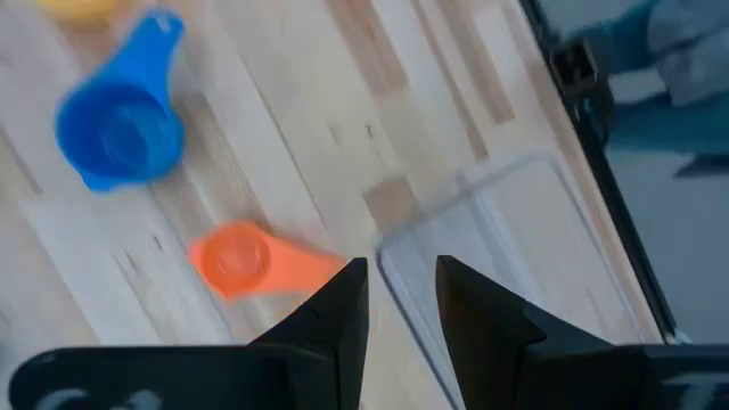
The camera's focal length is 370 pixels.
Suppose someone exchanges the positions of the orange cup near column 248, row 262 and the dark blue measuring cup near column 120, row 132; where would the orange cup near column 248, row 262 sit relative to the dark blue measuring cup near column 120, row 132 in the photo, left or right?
left
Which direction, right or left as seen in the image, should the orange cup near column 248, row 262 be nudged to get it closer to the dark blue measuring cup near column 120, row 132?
left
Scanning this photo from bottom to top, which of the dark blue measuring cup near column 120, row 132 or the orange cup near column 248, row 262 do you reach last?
the dark blue measuring cup
